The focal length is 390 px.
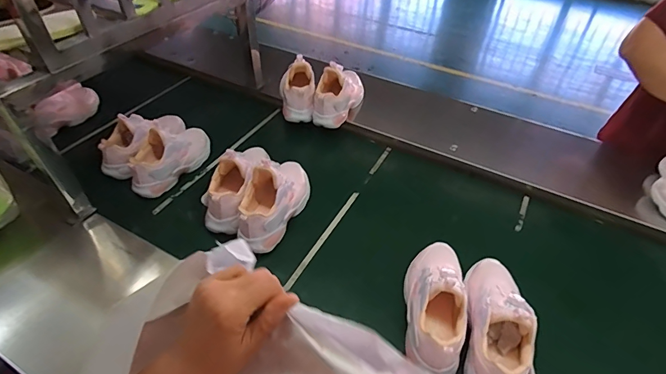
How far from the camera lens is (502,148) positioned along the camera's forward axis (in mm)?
1199

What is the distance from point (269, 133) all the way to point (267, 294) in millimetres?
720

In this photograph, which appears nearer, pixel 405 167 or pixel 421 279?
pixel 421 279

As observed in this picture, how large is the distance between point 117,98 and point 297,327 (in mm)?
982

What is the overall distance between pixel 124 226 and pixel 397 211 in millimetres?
532

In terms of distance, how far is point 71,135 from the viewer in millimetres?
958

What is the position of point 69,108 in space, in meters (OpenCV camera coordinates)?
(-0.638, -0.191, 0.939)

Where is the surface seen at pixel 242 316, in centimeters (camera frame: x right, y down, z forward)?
(-6.9, 9.9, 29.5)

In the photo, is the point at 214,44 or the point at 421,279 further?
the point at 214,44

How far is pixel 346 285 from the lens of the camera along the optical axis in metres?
0.651

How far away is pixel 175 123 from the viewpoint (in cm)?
90.3

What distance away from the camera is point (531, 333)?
0.509 m

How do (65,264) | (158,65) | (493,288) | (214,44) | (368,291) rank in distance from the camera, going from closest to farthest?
1. (493,288)
2. (368,291)
3. (65,264)
4. (158,65)
5. (214,44)

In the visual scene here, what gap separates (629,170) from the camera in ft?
2.935

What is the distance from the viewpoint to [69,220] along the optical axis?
2.264ft

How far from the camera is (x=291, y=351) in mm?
306

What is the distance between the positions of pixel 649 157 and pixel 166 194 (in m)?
1.037

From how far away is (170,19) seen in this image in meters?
0.722

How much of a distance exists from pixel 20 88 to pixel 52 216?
0.254m

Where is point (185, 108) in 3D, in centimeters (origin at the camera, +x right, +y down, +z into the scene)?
(-43.6, -23.2, 115.0)

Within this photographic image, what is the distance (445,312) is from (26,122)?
94.2 cm

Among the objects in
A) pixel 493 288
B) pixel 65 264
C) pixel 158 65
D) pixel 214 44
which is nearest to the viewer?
pixel 493 288

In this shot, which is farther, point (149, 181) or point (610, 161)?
point (610, 161)
